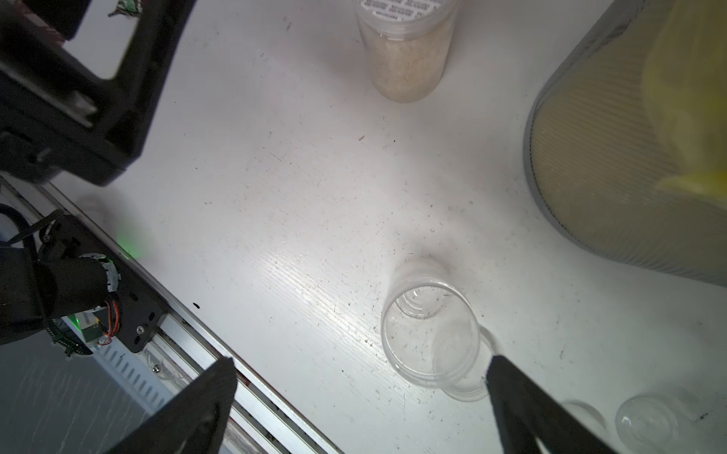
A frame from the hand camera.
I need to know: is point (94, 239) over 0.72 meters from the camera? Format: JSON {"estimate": false}
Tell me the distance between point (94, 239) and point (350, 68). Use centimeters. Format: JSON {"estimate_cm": 38.9}
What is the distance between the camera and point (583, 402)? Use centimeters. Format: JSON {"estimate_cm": 25.3}
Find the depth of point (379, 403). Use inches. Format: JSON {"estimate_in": 11.2}
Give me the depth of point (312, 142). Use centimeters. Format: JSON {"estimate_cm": 30.0}
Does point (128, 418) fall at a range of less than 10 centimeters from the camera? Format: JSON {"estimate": false}
